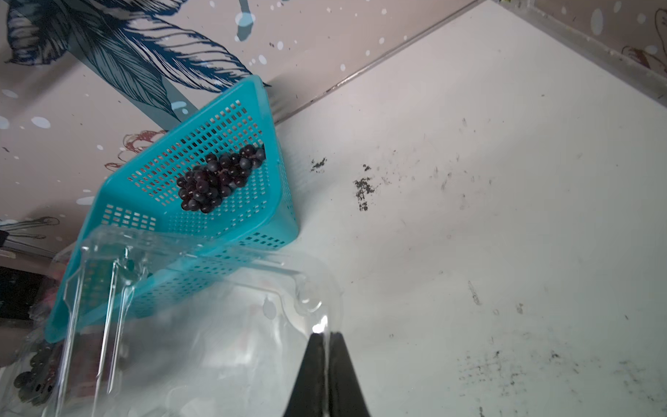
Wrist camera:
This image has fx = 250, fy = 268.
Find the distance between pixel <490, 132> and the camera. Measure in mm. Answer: Roughly 291mm.
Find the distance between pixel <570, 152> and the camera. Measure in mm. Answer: Roughly 248mm.
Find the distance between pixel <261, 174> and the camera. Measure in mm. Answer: Roughly 418mm.
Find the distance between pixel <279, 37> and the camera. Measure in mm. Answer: Roughly 406mm.
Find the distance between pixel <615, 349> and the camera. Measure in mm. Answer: Roughly 182mm.
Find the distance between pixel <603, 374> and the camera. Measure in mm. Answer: Roughly 179mm.
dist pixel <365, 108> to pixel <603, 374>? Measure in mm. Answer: Roughly 361mm.
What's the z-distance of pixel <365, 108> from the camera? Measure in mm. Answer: Roughly 391mm.
